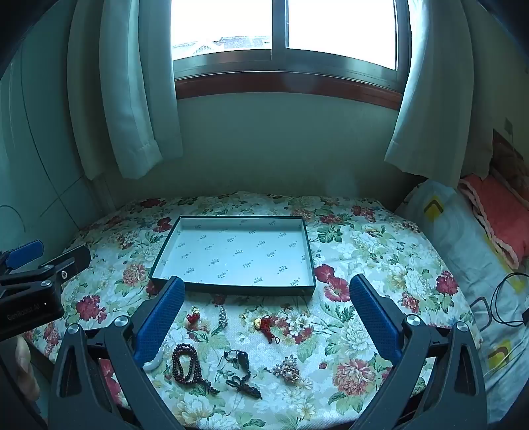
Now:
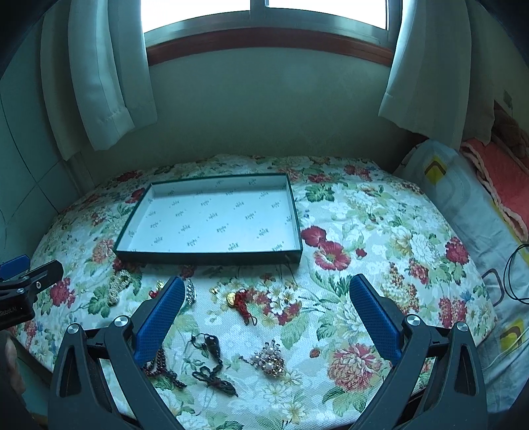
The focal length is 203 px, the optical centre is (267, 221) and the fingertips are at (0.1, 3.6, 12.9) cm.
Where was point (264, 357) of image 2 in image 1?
[284, 367]
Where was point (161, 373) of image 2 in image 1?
[197, 382]
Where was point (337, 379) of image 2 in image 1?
[340, 386]
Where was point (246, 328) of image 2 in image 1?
[270, 346]
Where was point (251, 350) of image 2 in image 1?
[273, 363]
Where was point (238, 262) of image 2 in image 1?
[262, 293]
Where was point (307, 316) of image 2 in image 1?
[318, 337]
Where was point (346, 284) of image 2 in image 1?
[349, 313]
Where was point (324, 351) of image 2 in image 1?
[330, 364]
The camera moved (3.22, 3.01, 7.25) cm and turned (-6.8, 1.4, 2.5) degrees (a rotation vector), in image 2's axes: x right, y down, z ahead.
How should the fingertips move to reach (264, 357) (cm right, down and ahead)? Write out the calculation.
In image 1: (284, 367)
Lens distortion: too large to triangulate
Estimated depth ≈ 20.1 cm
Right of the camera ≈ -0.4 cm
Down from the camera ≈ 16.1 cm
Offset = (right, down, depth) - fingertips = (-0.4, 16.1, 20.1) - (0.1, 3.6, 12.9) = (-0.5, 12.5, 7.2) cm
Would the fingertips close on that exact spot? no
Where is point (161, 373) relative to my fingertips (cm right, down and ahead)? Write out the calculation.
In image 1: (197, 382)
Lens distortion: too large to triangulate
Estimated depth ≈ 17.8 cm
Right of the camera ≈ -13.7 cm
Down from the camera ≈ 19.6 cm
Offset = (right, down, depth) - fingertips = (-13.7, 19.6, 17.8) - (0.1, 3.6, 12.9) = (-13.8, 16.0, 4.9) cm
Would the fingertips close on that exact spot? no
